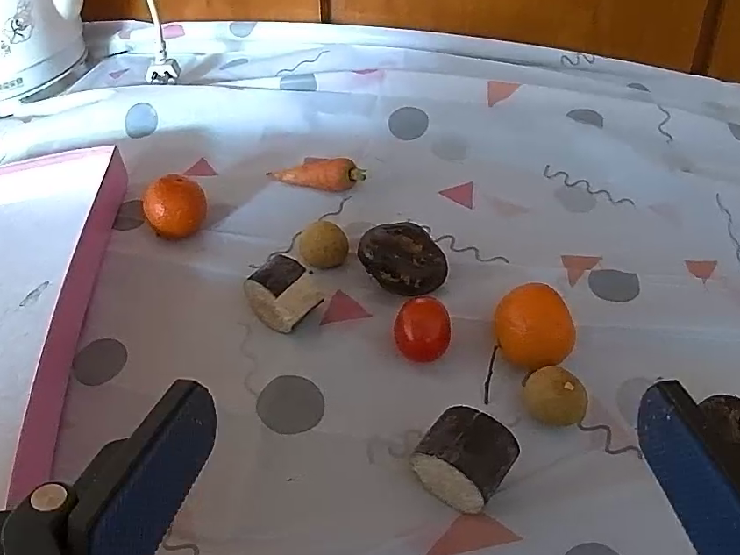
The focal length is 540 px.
Q1. Which one, the small yellow fruit at (555, 394) or the carrot, is not the leftmost of the two?
A1. the small yellow fruit

Q2. If the photo were rotated a quarter turn clockwise, would the small yellow fruit at (555, 394) end up nearer the bottom or top?
A2. bottom

Q3. Trimming the image upward from its lower edge, which of the tomato at (422, 330) or the carrot is the last to be trimmed off?
A3. the carrot

Q4. Two claims: the cut dark chunk is to the left of the carrot, or the cut dark chunk is to the right of the carrot, from the camera's view. Which direction appears in the false claim: right or left?
A4. left

Q5. Suppose both were swapped for identical balls at the same spots. Which ball would appear larger, the cut dark chunk or the carrot?
A5. the cut dark chunk

